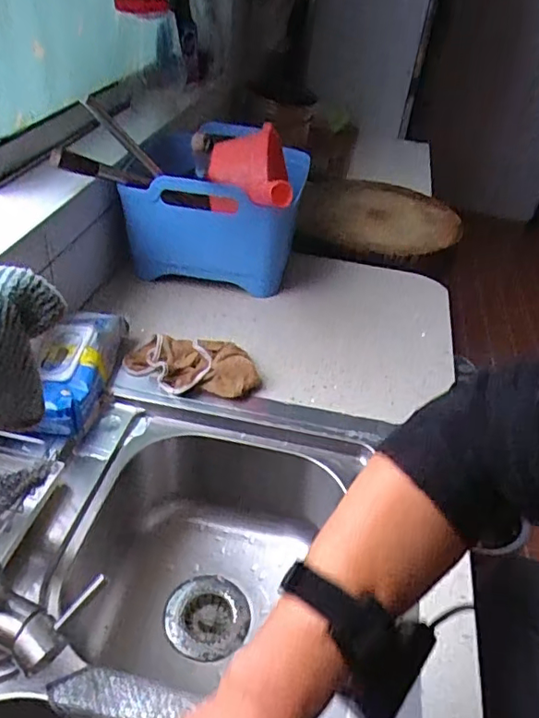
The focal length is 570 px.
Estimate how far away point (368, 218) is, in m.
1.218
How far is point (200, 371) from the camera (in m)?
0.785
